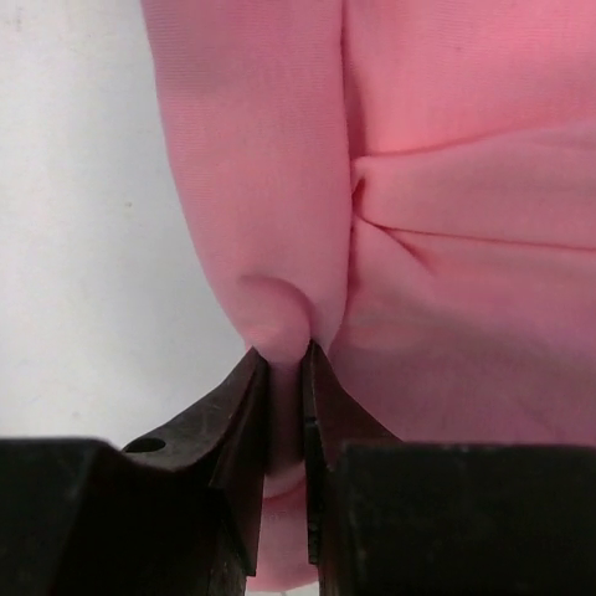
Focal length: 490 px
the pink shirt at (494, 149) horizontal side vs hand: right
the pink shirt at (494, 149) distance from lens: 4.1 inches
